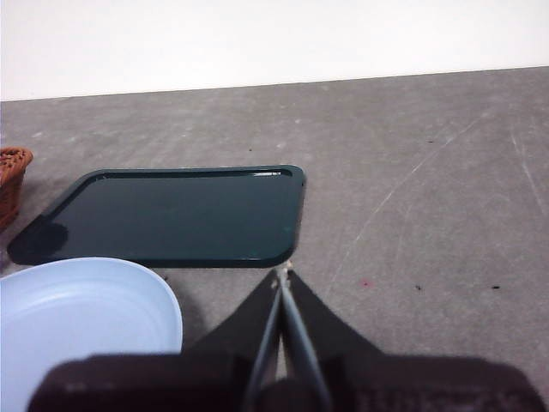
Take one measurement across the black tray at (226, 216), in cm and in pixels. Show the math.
True size: about 26.7 cm
Edges: (39, 216), (299, 216)
Size in pixels = 299 - 39 = 260 px
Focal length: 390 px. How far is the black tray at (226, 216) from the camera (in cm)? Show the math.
Depth = focal length * true size / size in pixels = 390 * 26.7 / 260 = 40.0 cm
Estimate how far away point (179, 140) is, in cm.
55.6
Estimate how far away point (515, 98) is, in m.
0.568
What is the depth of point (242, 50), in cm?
72.7
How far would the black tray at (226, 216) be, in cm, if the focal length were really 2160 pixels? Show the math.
Depth = focal length * true size / size in pixels = 2160 * 26.7 / 260 = 221.8 cm
